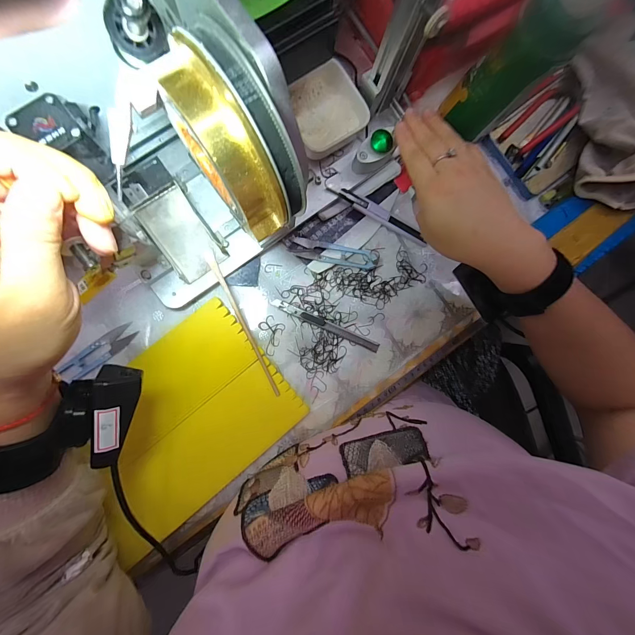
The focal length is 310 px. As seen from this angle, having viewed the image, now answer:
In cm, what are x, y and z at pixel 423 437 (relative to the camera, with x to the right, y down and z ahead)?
(9.2, 10.4, 26.8)

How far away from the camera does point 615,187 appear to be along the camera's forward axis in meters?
0.352

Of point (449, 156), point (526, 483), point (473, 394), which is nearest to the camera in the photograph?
point (526, 483)

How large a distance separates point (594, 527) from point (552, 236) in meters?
0.309

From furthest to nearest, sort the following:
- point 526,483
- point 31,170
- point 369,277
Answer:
1. point 369,277
2. point 526,483
3. point 31,170

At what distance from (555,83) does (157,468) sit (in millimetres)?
663

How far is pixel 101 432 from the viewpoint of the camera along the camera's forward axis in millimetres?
216

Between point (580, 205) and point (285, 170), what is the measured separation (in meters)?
0.388

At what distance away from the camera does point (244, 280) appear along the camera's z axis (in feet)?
1.102

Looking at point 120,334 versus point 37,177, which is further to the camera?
point 120,334

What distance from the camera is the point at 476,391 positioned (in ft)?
1.733

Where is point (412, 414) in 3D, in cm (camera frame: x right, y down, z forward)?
(9.2, 9.4, 30.1)

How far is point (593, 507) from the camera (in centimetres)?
19.3

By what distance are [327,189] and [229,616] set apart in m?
0.377

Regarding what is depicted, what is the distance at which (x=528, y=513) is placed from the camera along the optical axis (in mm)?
204

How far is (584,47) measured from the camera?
1.251ft

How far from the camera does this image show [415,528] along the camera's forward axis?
221mm

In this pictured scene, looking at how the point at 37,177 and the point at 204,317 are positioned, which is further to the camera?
the point at 204,317

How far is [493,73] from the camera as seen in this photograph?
0.969ft

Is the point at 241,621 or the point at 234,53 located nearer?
the point at 234,53

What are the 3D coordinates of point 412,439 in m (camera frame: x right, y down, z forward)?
(0.083, 0.106, 0.269)

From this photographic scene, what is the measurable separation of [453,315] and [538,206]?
0.592ft

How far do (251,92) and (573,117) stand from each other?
44.7 cm
